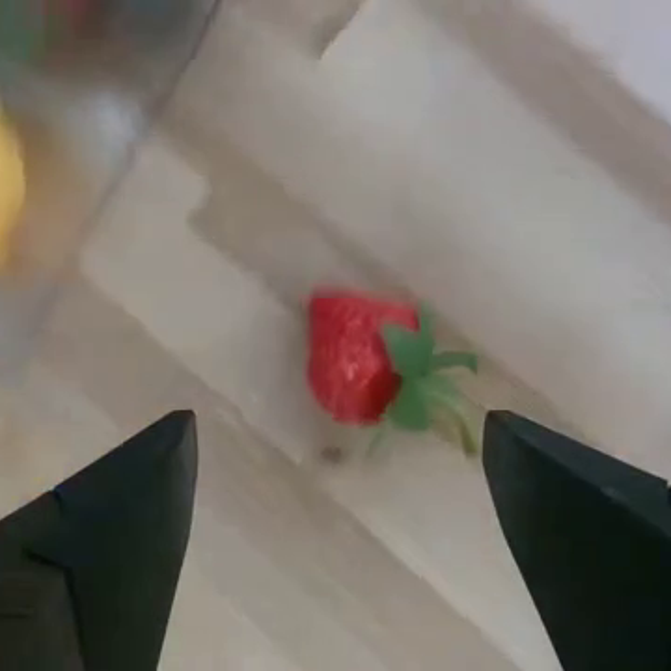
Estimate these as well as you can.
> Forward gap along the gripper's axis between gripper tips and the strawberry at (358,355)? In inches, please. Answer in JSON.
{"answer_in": 1.5}
